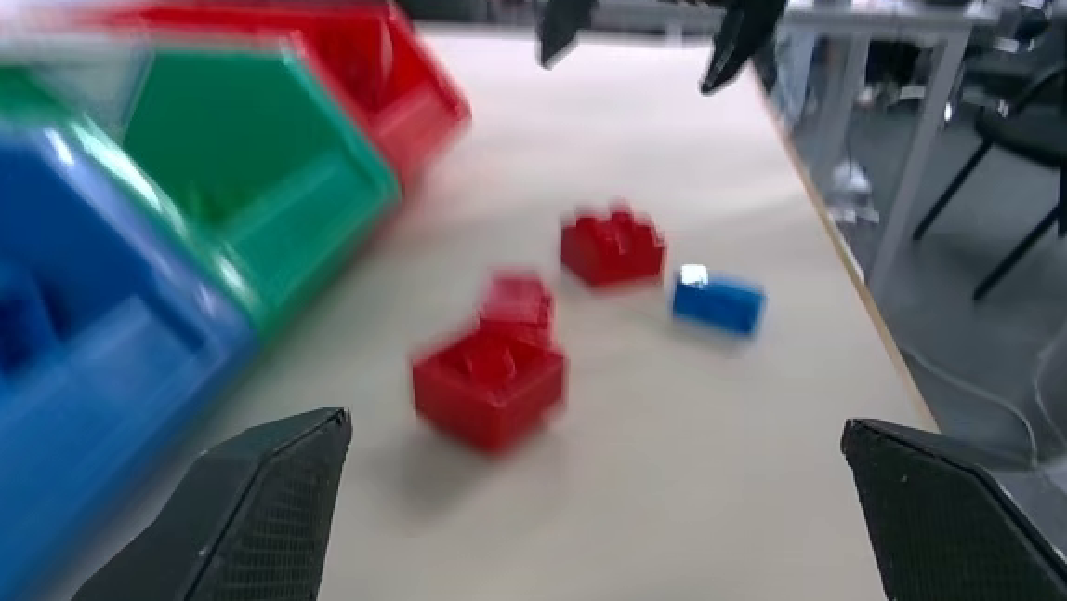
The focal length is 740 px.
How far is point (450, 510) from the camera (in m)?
0.19
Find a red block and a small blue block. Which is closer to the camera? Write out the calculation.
Red block: at (486, 387), depth ≈ 20.5 cm
Small blue block: at (714, 300), depth ≈ 26.8 cm
Compare the depths: 20.5 < 26.8
Closer to the camera: red block
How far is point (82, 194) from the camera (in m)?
0.18
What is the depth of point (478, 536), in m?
0.18
